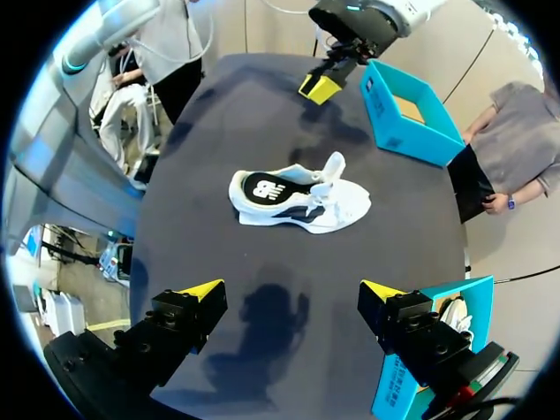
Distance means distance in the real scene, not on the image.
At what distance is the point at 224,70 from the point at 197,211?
0.652m

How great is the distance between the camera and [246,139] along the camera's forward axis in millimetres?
473

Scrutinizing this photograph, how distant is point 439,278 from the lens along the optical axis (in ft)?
1.142

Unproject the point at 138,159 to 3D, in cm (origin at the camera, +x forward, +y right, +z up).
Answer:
(131.7, -132.9, 47.5)

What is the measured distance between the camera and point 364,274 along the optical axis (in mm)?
360

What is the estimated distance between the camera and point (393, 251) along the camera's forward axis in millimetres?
377

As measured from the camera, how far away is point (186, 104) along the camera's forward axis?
0.536 metres

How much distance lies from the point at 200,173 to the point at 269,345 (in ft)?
1.400

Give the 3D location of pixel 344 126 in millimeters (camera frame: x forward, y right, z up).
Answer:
(501, 190, 257)

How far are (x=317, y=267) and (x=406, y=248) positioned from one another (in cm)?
23.9

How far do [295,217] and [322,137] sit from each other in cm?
26.4

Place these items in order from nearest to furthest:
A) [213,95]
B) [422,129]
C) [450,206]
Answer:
[422,129], [450,206], [213,95]

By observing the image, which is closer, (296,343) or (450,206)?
(296,343)

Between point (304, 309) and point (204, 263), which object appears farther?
point (204, 263)

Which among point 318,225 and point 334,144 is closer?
point 318,225

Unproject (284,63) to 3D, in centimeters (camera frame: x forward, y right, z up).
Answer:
(64.0, 0.8, 65.4)

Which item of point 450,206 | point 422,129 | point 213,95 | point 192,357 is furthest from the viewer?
point 213,95

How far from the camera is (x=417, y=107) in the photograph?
0.576m

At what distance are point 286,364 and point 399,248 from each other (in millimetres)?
377

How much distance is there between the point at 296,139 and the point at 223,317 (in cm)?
46.6

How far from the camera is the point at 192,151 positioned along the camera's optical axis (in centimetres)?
45.9

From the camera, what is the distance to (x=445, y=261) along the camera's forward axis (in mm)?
364

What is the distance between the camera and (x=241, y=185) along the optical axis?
0.311 metres
